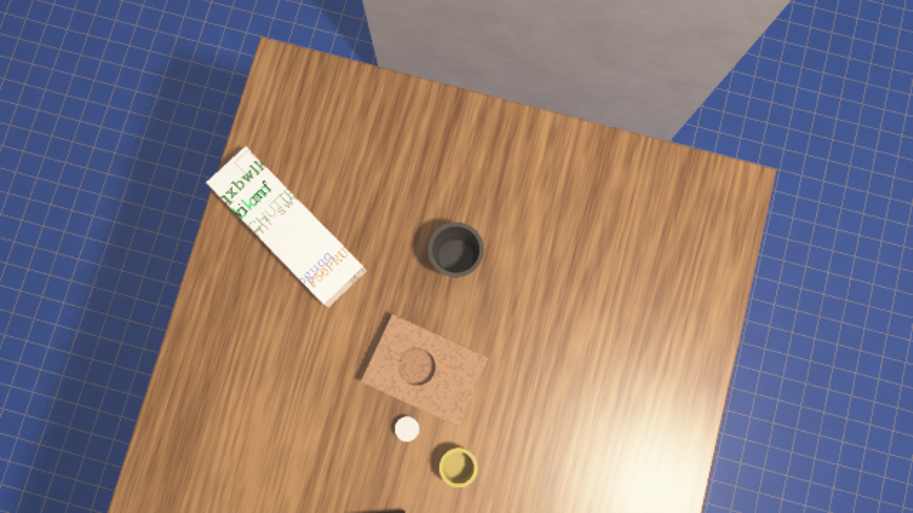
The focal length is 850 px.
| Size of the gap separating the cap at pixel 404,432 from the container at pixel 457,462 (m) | 0.029 m |
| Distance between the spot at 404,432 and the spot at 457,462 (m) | 0.056 m |
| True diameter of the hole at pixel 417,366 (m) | 0.034 m |
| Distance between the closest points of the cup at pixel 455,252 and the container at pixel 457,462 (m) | 0.150 m |
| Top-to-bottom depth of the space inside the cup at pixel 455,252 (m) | 0.041 m |
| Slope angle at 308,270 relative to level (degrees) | 0° |
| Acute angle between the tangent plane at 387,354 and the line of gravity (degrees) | 90° |
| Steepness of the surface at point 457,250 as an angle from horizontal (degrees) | 1° |
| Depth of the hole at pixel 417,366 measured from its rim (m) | 0.011 m |
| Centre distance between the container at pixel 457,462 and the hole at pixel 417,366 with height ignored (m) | 0.096 m |
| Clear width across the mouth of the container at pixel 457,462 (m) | 0.028 m |
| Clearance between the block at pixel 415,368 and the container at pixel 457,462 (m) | 0.018 m |
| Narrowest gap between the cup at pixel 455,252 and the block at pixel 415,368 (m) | 0.052 m |
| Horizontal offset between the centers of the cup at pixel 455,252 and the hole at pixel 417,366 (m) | 0.109 m |
